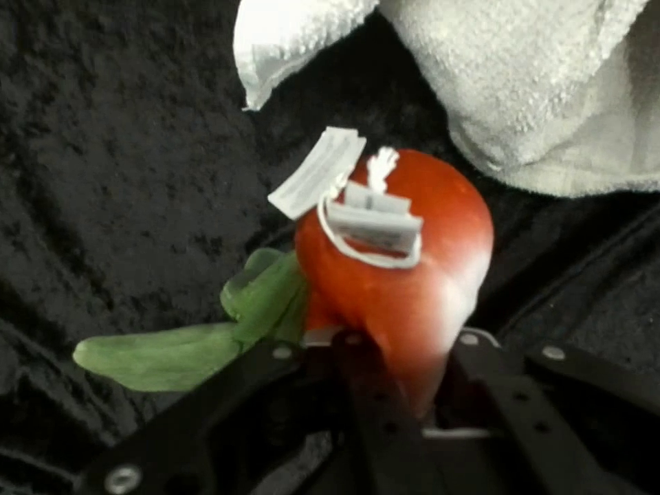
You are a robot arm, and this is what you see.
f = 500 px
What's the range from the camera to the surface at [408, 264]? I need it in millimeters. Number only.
127
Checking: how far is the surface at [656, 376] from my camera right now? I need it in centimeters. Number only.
28.1
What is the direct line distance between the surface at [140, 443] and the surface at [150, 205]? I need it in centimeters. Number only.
18.4
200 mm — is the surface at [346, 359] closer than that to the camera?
yes
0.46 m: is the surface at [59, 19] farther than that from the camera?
no
